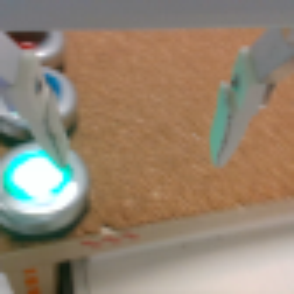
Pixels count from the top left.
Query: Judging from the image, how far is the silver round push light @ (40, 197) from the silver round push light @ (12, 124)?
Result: The distance separating the silver round push light @ (40, 197) and the silver round push light @ (12, 124) is roughly 71 mm.
